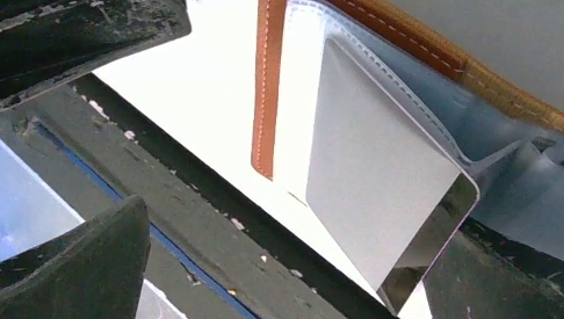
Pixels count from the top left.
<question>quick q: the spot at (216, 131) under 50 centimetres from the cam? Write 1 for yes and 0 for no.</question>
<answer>1</answer>
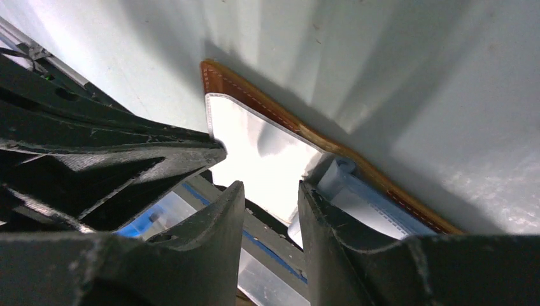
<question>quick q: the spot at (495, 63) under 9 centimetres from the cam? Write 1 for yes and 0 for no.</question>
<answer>1</answer>
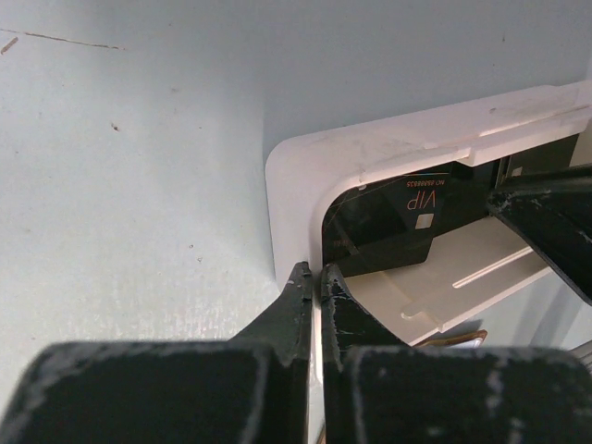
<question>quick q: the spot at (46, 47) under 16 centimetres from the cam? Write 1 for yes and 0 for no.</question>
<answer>1</answer>
